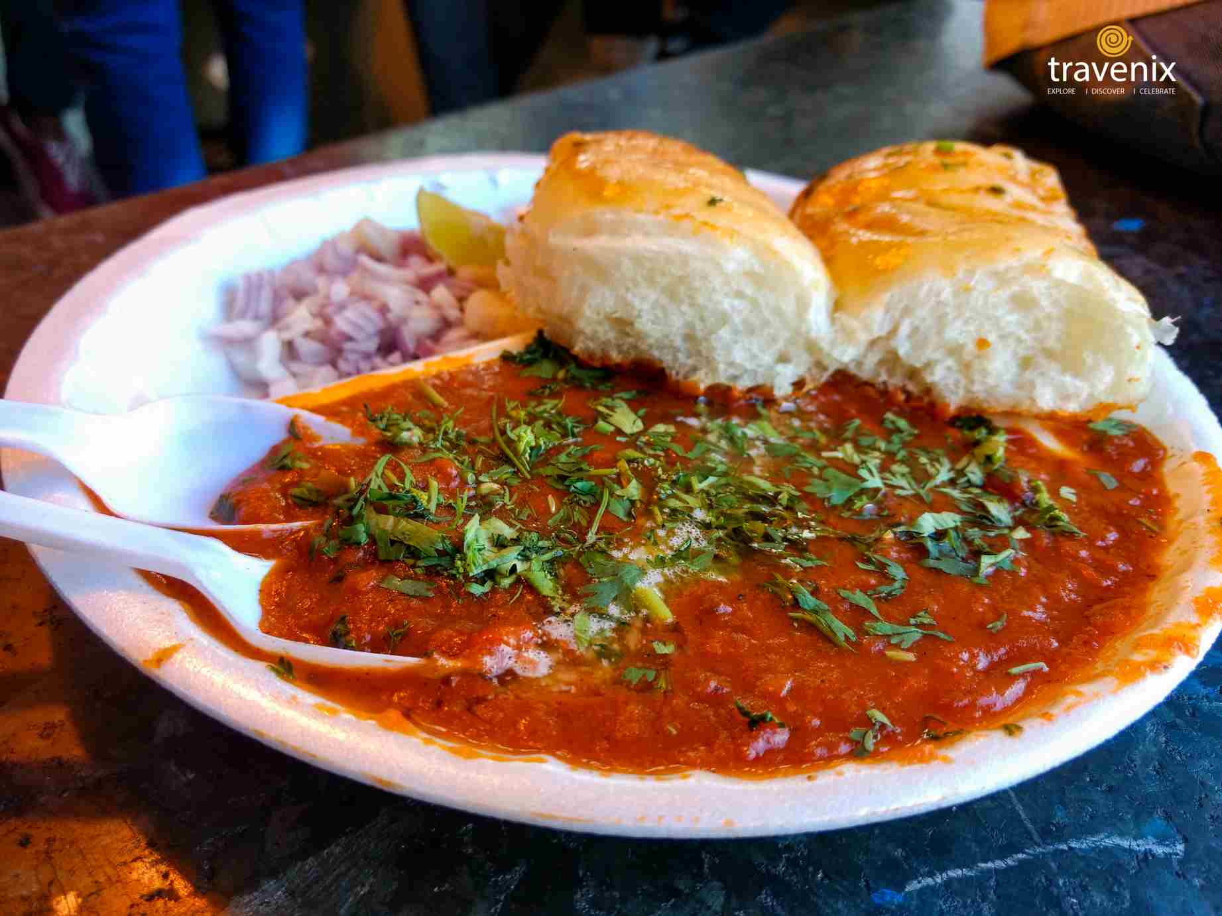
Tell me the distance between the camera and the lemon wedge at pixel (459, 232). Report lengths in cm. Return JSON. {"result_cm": 27.4}
